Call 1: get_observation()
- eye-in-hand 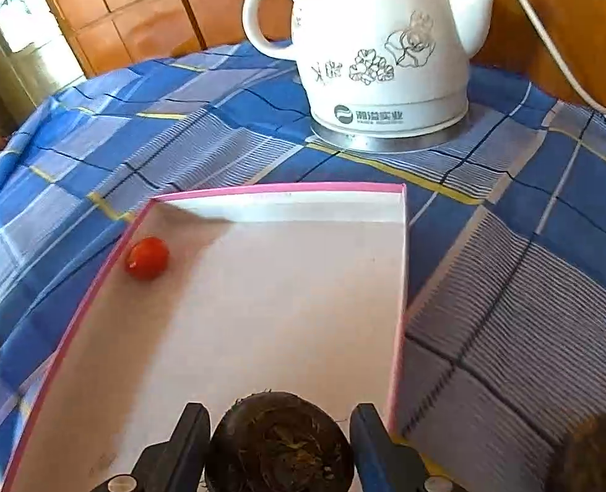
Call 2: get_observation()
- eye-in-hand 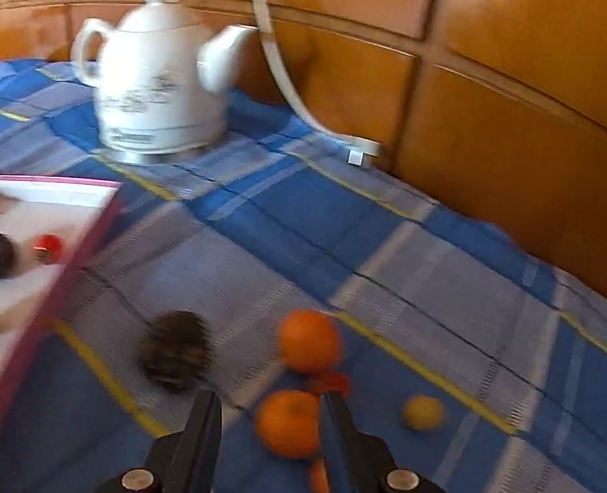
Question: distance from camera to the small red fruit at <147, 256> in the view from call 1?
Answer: 0.242 m

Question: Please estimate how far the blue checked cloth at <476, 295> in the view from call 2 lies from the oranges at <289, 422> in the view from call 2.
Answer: 0.222 m

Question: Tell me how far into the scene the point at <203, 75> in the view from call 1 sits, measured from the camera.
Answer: 0.573 m

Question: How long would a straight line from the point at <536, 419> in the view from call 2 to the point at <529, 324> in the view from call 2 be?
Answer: 0.098 m

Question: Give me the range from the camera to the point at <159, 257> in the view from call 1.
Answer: 0.245 m

